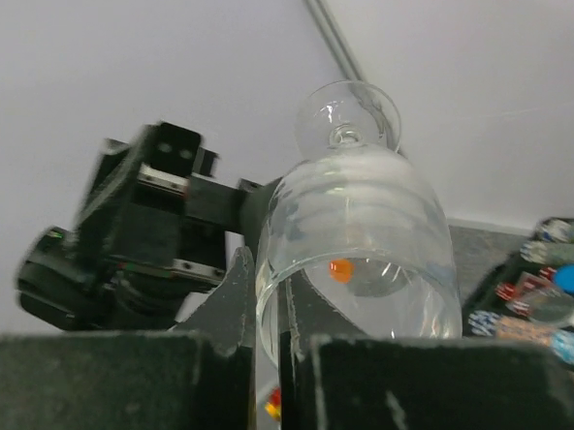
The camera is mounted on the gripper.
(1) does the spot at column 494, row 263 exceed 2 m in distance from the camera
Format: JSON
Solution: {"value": false}
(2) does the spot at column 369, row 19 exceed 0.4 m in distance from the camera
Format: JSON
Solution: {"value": true}
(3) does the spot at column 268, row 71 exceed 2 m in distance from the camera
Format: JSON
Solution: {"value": false}
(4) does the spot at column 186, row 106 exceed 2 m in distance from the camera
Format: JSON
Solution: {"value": false}
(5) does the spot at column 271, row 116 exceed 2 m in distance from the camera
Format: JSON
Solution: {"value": false}
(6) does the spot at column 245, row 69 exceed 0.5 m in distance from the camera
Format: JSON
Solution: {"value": true}
